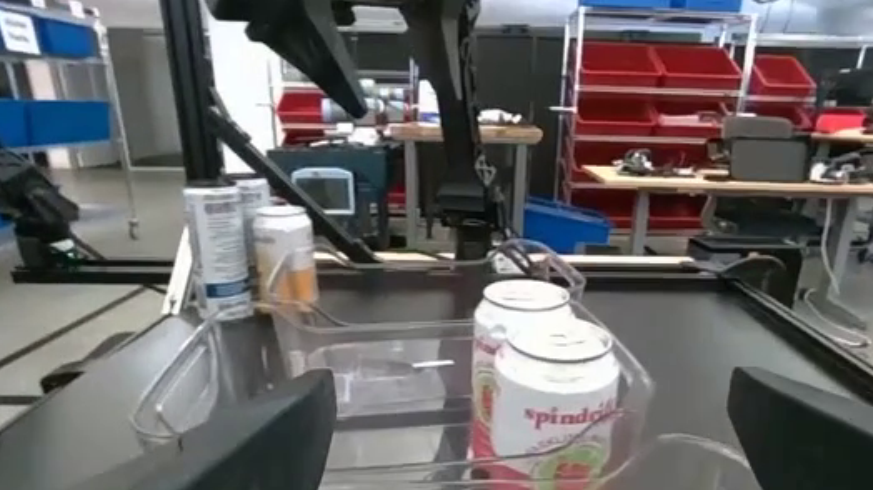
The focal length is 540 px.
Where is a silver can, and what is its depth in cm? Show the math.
Location: (212, 199)
Edges: (210, 182), (226, 319)
Size in the image = √((226 - 210)² + (319 - 182)²) = 138 px
Real size ≈ 14.7 cm
Depth = focal length × real size / size in the image = 540 × 14.7 / 138 = 57.5 cm
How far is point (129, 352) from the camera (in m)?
0.528
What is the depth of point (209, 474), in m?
0.068
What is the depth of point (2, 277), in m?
2.856
